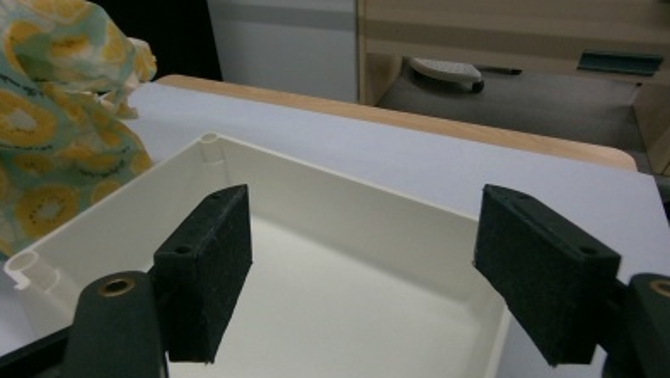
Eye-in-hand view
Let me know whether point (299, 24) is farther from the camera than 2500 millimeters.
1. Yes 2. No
2
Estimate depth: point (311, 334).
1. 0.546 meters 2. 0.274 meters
2
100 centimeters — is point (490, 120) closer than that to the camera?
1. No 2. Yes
1
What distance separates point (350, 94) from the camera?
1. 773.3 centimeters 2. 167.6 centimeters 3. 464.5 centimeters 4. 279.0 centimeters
2
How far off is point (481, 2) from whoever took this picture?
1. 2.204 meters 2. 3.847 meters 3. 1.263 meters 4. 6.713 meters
3
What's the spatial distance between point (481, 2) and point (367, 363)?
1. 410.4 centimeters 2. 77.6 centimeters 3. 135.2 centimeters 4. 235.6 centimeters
3
